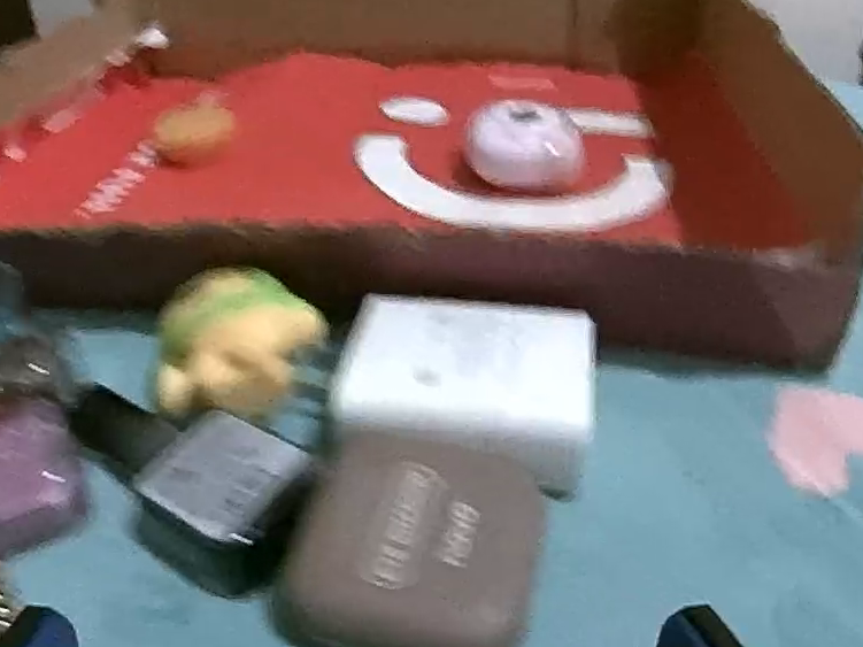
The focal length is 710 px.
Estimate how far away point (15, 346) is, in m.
0.187
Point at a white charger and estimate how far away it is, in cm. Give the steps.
Pixel: (499, 378)
Opposite edges: (345, 349), (593, 408)
Size in pixels = sqrt((593 - 345)^2 + (408 - 349)^2) = 255 px
Physical size: about 6.0 cm
Depth = focal length * physical size / size in pixels = 710 * 6.0 / 255 = 16.7 cm
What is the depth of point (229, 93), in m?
0.363
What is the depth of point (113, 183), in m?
0.297
